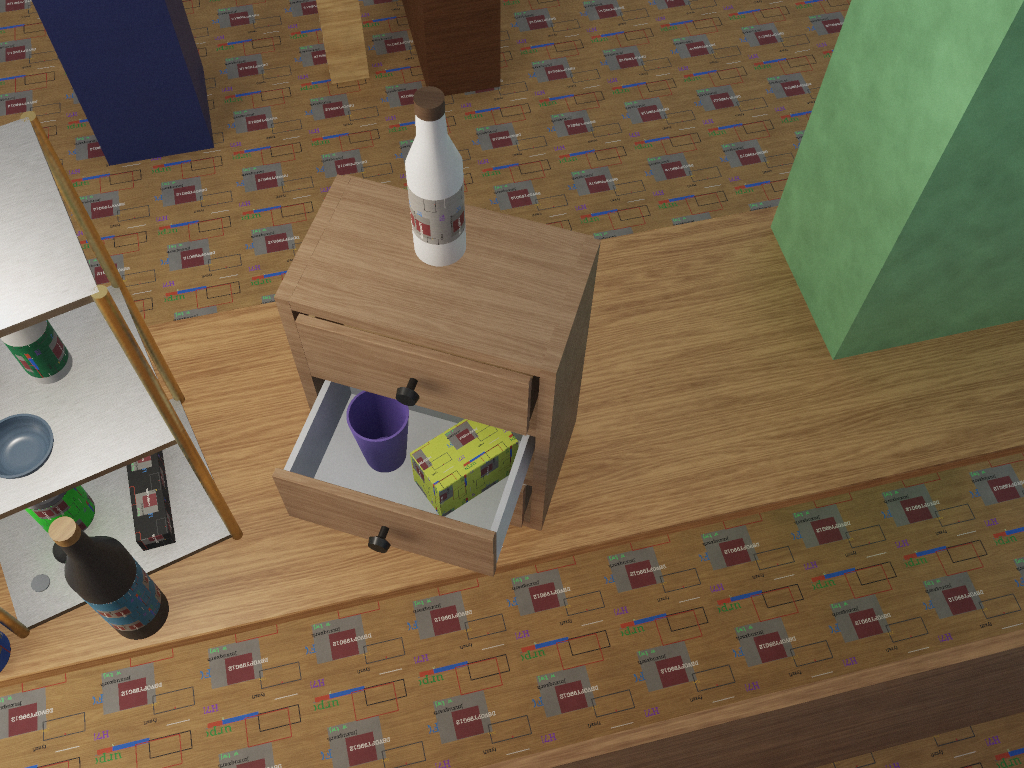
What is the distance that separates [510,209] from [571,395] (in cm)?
127.1

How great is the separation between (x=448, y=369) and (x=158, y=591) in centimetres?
55.5

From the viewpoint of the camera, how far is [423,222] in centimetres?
112.8

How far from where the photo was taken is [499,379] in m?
1.146

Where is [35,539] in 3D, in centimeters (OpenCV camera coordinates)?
(-67.5, 22.0, 147.8)

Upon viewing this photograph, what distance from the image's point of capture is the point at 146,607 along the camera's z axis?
4.466ft

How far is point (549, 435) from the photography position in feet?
4.090

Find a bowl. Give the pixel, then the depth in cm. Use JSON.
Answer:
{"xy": [24, 445], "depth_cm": 122.0}

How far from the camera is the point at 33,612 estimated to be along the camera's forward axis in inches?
56.11

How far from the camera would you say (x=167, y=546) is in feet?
4.840

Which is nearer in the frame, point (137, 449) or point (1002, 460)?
point (137, 449)

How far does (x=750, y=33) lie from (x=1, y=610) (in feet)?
7.888

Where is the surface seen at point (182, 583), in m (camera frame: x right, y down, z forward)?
(-0.461, 0.279, 1.459)

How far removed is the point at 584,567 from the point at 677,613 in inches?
8.04

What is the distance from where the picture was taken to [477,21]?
2.579 metres

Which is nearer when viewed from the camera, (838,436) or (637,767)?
(637,767)

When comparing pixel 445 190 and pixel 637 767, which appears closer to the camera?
pixel 445 190

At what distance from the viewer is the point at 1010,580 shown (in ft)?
6.919
